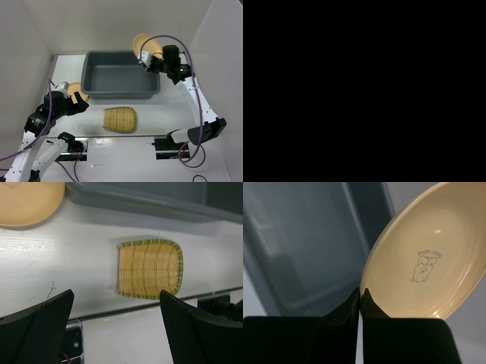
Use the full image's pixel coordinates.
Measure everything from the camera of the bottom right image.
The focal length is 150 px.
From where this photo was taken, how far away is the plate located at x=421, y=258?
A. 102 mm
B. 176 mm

B

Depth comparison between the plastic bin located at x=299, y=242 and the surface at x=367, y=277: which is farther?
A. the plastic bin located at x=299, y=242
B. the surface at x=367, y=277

A

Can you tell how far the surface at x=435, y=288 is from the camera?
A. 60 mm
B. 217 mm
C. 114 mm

B

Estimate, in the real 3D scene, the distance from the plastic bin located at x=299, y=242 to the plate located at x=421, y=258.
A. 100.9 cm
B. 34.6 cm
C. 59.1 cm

B

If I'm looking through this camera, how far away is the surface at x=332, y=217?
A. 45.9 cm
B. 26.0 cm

A

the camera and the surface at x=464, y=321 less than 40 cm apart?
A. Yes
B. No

B

